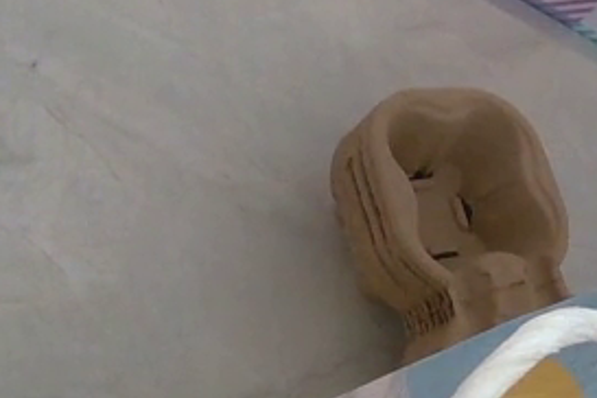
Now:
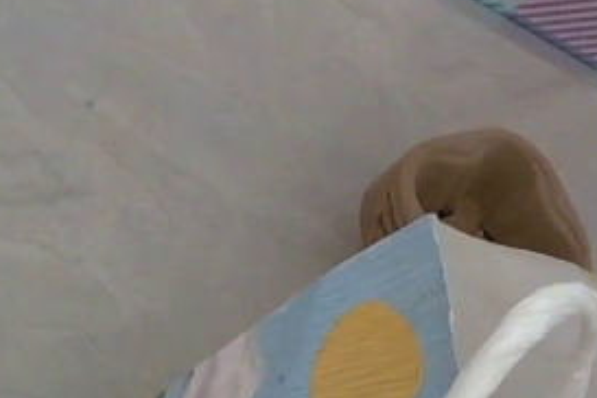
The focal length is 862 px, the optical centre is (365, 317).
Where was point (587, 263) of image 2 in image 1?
[563, 232]
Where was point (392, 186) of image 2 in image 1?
[363, 143]
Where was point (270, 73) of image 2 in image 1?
[227, 31]
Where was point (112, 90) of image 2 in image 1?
[57, 50]
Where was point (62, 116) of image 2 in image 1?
[3, 78]
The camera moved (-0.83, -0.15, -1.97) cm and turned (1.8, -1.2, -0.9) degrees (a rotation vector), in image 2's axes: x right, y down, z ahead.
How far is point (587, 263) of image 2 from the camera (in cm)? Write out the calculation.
In image 1: (563, 232)
Lens distortion: small
With the camera's turn undone = (563, 232) rotated by (-1.8, 1.2, 0.9) degrees = (583, 262)
Shift in x = 583 − 587 = -4 px, too small to triangulate
Depth ≈ 45.0 cm
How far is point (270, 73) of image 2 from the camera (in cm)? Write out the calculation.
In image 1: (227, 31)
Lens distortion: small
With the camera's turn undone = (227, 31) rotated by (-1.8, 1.2, 0.9) degrees = (251, 60)
Shift in x = 251 − 270 = -19 px
Pixels from centre = 251 − 365 = -114 px
Depth = (focal length × move right − pixels from centre × move ahead) / shift = (862 × (-0.83) − (-114) × (-1.97)) / (-19) = (-715.46 − 224.58) / (-19) = -940.04 / (-19) = 49.5 cm
